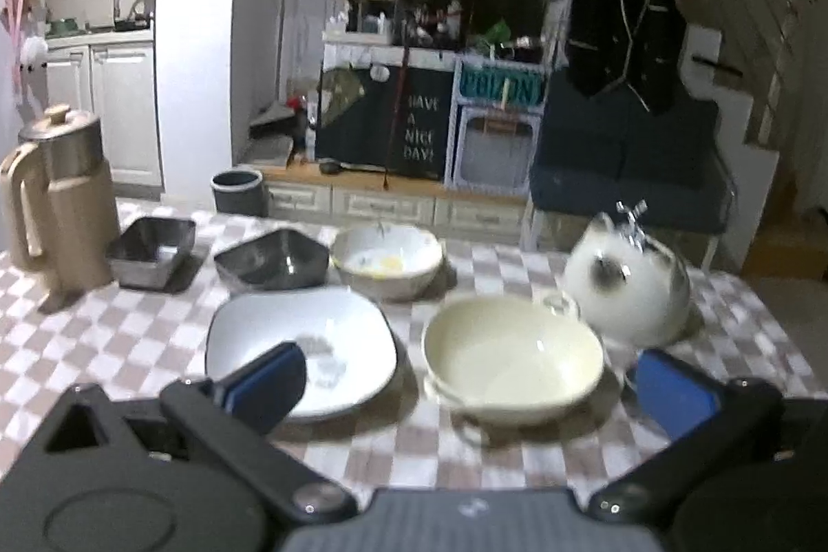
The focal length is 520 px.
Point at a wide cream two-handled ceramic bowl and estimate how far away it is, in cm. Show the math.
Pixel: (505, 360)
Edge pixels: (426, 363), (603, 357)
Apparent size = sqrt((603 - 426)**2 + (363 - 357)**2) = 177 px
Real size ~ 17.2 cm
Depth = focal length * real size / apparent size = 520 * 17.2 / 177 = 50.5 cm
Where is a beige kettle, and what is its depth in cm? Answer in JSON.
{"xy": [54, 183], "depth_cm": 46.2}
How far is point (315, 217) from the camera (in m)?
2.377
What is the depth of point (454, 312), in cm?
53.7
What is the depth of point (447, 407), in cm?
46.4
